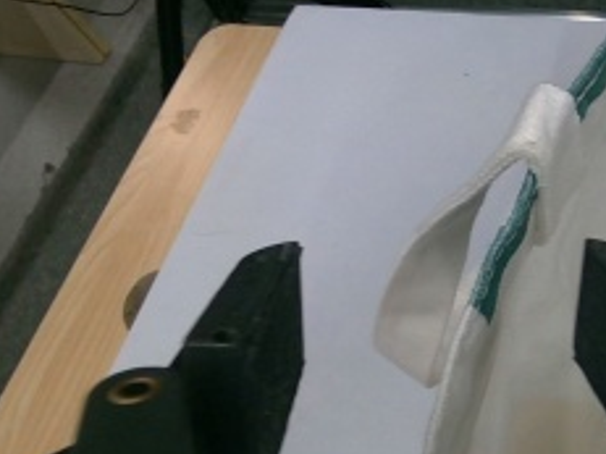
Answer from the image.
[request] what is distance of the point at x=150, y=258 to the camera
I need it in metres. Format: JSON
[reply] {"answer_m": 0.425}
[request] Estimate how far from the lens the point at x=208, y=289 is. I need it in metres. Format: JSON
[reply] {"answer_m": 0.368}
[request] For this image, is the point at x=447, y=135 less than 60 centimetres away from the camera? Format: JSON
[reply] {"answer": true}
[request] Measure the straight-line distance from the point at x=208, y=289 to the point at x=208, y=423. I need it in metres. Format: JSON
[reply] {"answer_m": 0.297}
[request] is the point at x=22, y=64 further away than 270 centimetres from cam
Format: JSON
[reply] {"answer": false}
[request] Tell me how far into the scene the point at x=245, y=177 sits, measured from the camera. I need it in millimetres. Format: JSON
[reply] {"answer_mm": 399}
